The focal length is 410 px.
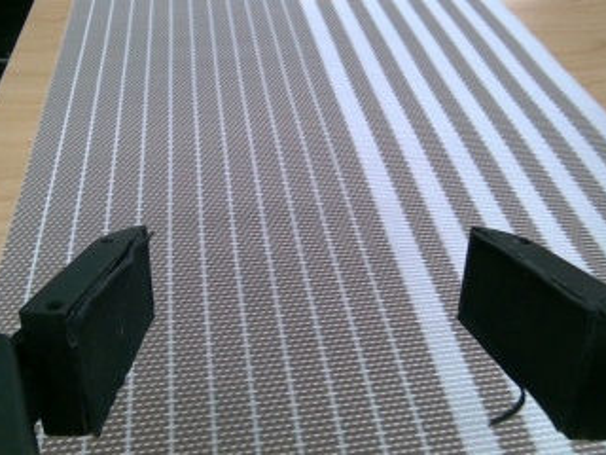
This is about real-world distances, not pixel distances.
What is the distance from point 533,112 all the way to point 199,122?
182mm

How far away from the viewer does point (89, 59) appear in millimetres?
224

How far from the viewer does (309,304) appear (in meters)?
0.15

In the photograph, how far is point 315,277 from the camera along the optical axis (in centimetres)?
15.9

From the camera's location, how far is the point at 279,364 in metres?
0.14

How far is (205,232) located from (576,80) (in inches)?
9.58

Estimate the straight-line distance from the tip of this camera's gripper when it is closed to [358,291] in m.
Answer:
0.05

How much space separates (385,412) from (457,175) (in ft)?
0.38

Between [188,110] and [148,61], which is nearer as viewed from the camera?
[188,110]

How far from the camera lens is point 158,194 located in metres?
0.17

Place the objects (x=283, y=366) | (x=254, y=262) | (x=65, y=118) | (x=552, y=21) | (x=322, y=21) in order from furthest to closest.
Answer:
(x=552, y=21), (x=322, y=21), (x=65, y=118), (x=254, y=262), (x=283, y=366)

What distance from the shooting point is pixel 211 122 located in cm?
20.3

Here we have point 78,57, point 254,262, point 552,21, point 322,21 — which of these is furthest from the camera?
point 552,21

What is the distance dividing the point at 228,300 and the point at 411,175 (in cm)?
10.5

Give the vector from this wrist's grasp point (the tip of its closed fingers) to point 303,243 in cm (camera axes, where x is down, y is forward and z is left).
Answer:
(-0.1, 5.3, 0.0)

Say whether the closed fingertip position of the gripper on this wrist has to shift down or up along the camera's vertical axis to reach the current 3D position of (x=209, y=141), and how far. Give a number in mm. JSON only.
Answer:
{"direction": "up", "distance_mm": 49}

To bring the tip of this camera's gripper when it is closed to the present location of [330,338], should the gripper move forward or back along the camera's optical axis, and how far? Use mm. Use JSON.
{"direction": "forward", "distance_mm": 31}

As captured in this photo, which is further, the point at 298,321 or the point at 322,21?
the point at 322,21

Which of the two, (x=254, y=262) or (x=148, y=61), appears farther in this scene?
(x=148, y=61)

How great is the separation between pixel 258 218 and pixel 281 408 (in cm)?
7.5

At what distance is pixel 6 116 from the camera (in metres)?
0.19

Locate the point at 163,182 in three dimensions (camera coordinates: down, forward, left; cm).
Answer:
(-2.0, 17.7, 6.2)

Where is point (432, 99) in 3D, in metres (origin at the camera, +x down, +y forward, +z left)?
(-0.071, 0.234, -0.071)

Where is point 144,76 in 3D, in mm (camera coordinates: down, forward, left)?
(-83, 220, 87)

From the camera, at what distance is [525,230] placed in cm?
18.5

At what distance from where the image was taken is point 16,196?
165 mm

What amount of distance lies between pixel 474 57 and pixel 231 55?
5.93 inches
